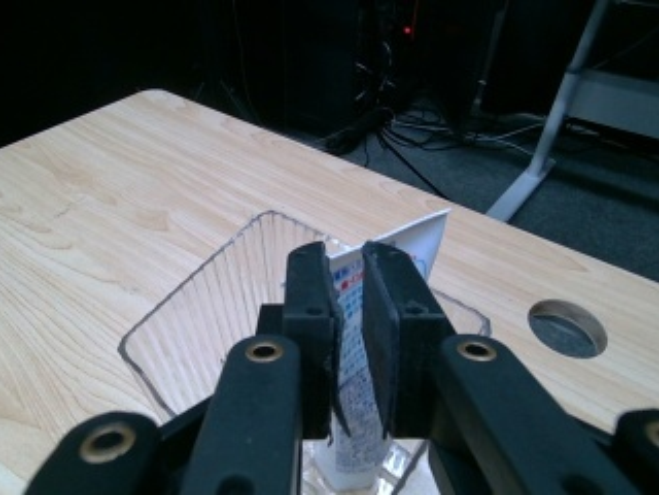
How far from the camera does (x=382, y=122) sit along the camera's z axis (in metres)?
1.792

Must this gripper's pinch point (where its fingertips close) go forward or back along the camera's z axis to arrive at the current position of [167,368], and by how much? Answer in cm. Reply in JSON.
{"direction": "forward", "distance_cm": 7.7}

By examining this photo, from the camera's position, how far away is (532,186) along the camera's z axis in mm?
1513

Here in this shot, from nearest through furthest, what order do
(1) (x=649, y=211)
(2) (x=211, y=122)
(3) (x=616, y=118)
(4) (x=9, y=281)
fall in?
(4) (x=9, y=281) < (2) (x=211, y=122) < (3) (x=616, y=118) < (1) (x=649, y=211)

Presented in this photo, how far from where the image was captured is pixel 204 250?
0.353 metres

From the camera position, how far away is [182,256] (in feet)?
1.138

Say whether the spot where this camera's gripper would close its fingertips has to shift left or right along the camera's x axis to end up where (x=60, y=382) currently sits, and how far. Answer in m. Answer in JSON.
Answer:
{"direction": "left", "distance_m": 0.167}

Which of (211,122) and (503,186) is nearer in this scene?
(211,122)

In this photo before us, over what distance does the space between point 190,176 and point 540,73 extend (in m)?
1.692

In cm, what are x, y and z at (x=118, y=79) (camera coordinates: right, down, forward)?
(-52.9, -42.1, 109.2)

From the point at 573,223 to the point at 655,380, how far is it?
126.5cm

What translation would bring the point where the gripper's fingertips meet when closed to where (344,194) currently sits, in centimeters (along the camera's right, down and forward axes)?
(1.0, -5.5, 30.0)

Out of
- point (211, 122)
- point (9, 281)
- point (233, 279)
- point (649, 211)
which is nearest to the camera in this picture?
point (233, 279)

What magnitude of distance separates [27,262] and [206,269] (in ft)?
0.773

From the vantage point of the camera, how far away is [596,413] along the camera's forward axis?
0.865ft

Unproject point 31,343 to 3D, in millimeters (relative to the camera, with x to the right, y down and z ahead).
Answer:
(-196, 63, 283)

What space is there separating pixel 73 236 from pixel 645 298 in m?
0.443

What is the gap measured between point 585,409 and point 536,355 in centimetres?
4.0

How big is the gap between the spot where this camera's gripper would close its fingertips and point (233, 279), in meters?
0.105

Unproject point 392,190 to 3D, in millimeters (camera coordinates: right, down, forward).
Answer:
(58, -52, 418)

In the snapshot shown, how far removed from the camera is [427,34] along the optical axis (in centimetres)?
175.1

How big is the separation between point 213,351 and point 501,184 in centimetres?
150.7

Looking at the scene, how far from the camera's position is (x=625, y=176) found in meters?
1.613

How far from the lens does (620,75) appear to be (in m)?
1.406

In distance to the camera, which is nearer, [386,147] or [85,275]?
[85,275]

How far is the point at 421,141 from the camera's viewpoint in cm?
175.6
